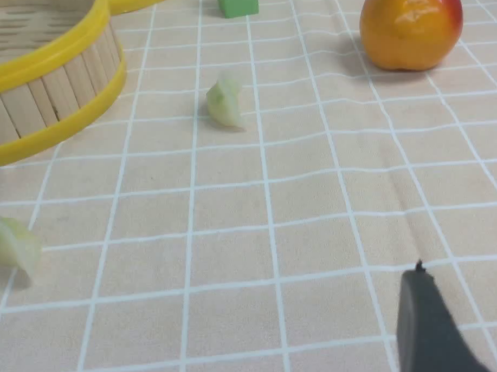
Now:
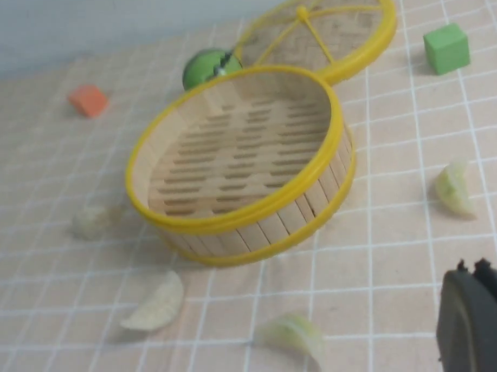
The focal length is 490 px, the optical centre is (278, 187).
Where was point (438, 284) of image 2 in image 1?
[196, 188]
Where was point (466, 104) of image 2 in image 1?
[250, 41]
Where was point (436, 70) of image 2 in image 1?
[225, 13]
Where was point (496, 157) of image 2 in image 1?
[272, 83]
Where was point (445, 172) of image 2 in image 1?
[216, 83]
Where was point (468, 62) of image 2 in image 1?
[256, 10]
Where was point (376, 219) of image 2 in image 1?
[138, 131]
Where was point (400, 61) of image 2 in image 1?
[192, 3]
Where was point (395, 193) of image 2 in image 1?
[164, 108]
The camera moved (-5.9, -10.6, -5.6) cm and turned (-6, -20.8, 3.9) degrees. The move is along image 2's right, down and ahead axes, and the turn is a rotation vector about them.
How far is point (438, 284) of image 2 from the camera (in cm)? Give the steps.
Same point in image 1: (196, 188)
Lens distortion: small
Without the rotation = (196, 188) rotated by (6, 20.8, -3.9) degrees = (374, 135)
Shift in y = 135 − 284 = -149 px
Pixels from centre = 135 − 187 = -52 px
Depth = (focal length × move down − pixels from centre × move ahead) / shift = (490 × (-10.6) − (-52) × (-5.6)) / (-149) = (-5194 − 291.2) / (-149) = -5485.2 / (-149) = 36.8 cm
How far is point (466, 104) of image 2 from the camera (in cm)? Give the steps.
Same point in image 1: (250, 41)
Lens distortion: small
Without the rotation = (250, 41) rotated by (6, 20.8, -3.9) degrees = (422, -29)
Shift in y = -29 − 104 = -133 px
Pixels from centre = -29 − 187 = -216 px
Depth = (focal length × move down − pixels from centre × move ahead) / shift = (490 × (-10.6) − (-216) × (-5.6)) / (-133) = (-5194 − 1209.6) / (-133) = -6403.6 / (-133) = 48.1 cm
